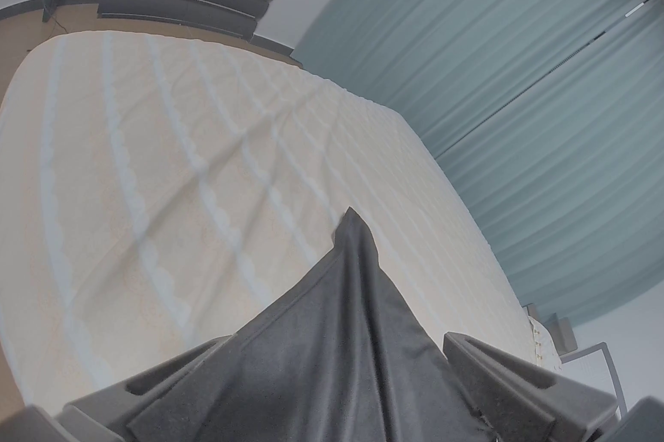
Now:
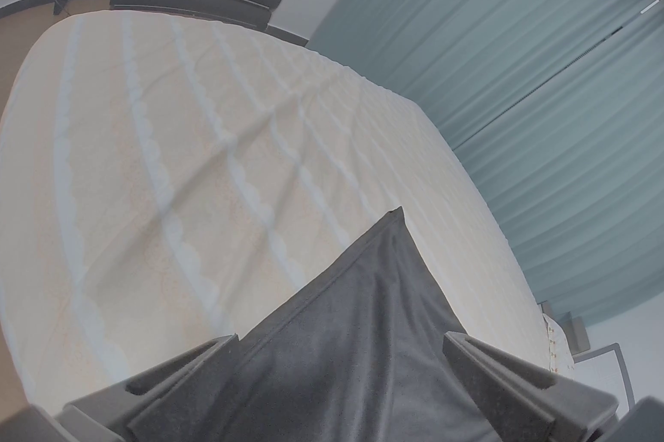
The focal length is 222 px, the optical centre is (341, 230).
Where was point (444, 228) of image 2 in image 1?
[420, 239]
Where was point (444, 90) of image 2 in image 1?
[427, 99]
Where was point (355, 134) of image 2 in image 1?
[329, 150]
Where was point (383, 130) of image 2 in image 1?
[360, 143]
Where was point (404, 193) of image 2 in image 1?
[377, 207]
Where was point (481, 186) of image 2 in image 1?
[464, 193]
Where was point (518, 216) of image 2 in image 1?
[502, 221]
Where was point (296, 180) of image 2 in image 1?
[265, 202]
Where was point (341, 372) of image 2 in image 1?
[306, 383]
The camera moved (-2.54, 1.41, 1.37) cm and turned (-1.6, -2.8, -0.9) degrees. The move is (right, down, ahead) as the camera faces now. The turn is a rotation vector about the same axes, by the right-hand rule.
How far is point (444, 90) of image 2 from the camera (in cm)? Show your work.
Same point in image 1: (427, 99)
Lens distortion: too large to triangulate
Depth by eye ≈ 122.8 cm
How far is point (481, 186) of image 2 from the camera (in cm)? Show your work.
Same point in image 1: (464, 193)
Lens distortion: too large to triangulate
Depth by eye ≈ 129.9 cm
